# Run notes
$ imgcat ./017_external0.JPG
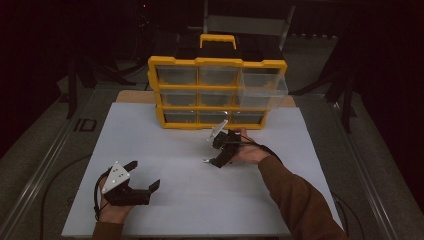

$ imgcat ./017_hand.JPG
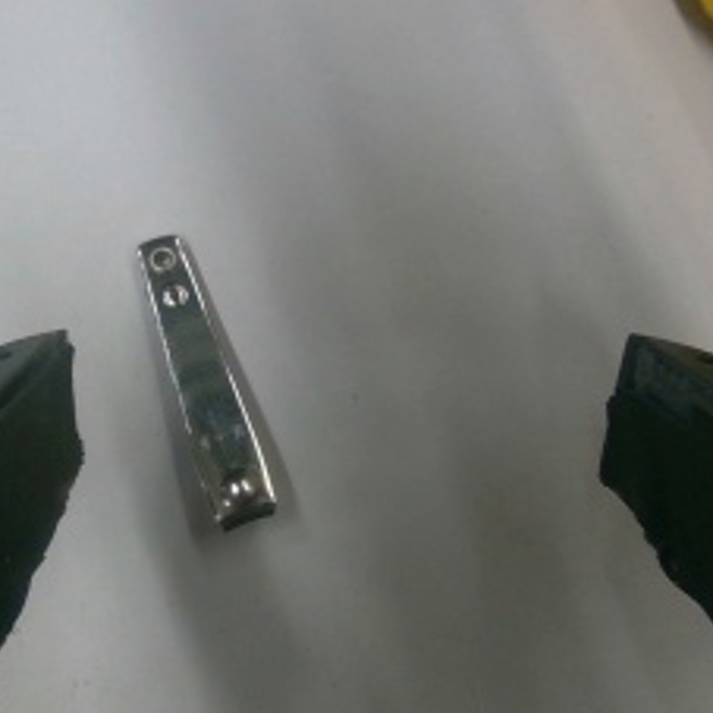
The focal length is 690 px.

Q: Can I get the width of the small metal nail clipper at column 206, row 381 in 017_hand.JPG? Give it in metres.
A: About 0.012 metres.
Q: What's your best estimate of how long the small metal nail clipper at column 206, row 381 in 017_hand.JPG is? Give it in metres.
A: Around 0.057 metres, longest side.
